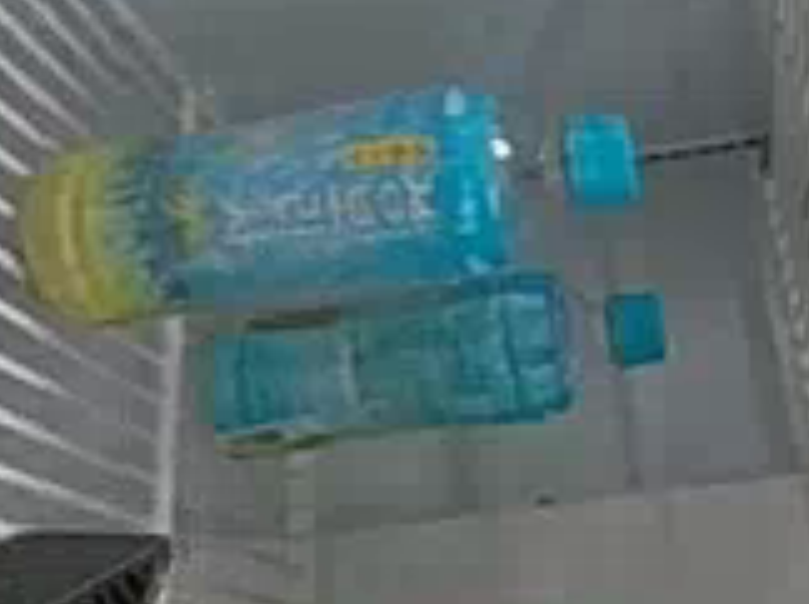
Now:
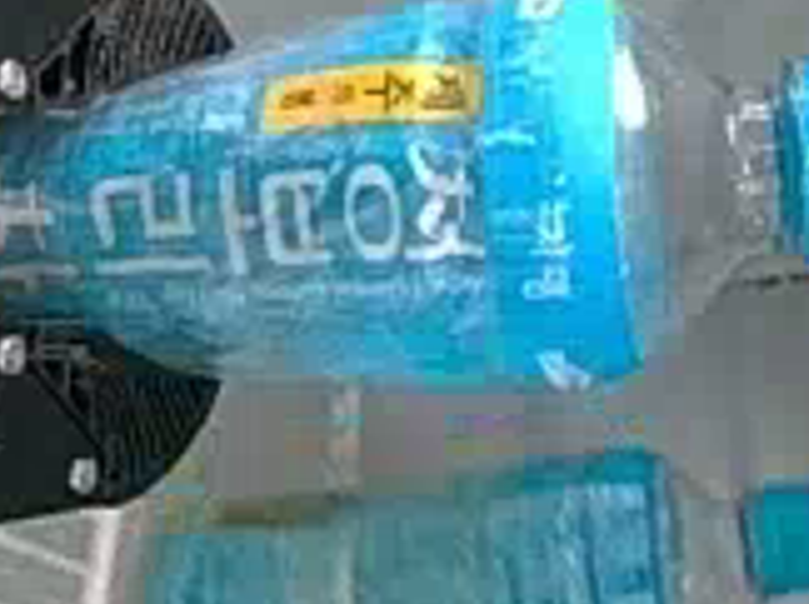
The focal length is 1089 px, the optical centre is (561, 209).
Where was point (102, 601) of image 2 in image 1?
[176, 382]
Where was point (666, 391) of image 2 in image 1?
[555, 243]
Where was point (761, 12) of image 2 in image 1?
out of view
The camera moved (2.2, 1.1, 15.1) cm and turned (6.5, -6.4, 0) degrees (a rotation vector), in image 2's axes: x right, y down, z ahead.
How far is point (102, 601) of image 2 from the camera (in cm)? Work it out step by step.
Same point in image 1: (176, 382)
Lens distortion: small
With the camera's turn undone = (176, 382) rotated by (-6.5, 6.4, 0) degrees = (301, 504)
Disparity in x = 301 - 102 = 199 px
Pixels from centre = 301 - 561 = -260 px
Depth = (focal length * move right - pixels from centre * move ahead) / disparity = (1089 * 2.2 - (-260) * 15.1) / 199 = (2395.8 - (-3926)) / 199 = 6321.8 / 199 = 31.8 cm
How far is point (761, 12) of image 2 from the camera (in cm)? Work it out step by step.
Same point in image 1: out of view, so can't triangulate
Depth: about 34.1 cm
